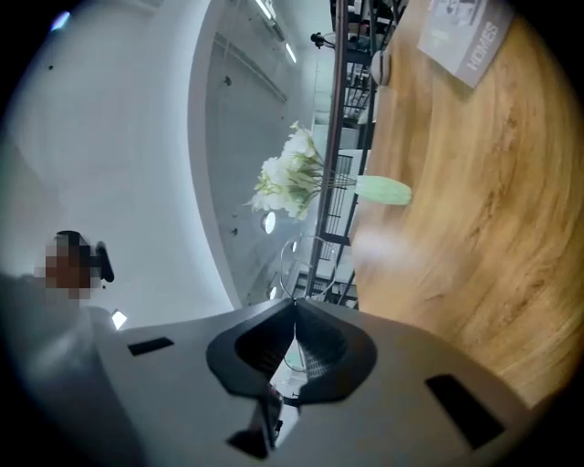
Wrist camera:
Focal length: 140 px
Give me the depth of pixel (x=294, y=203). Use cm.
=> 23.9 cm
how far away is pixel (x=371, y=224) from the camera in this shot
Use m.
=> 0.462 m
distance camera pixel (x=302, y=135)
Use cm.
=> 19.6 cm
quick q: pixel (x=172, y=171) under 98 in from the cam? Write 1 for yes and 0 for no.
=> 1
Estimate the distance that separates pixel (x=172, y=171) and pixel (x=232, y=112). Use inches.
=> 107.6 in
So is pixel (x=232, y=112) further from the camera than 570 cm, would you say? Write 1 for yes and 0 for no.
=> 0
